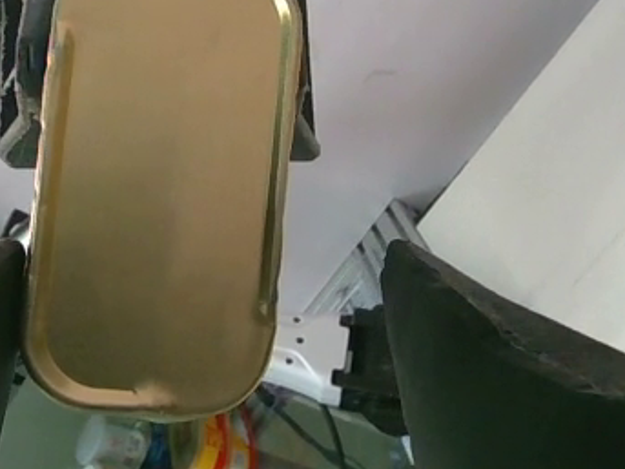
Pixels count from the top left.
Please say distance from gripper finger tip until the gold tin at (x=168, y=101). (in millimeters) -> 33 mm.
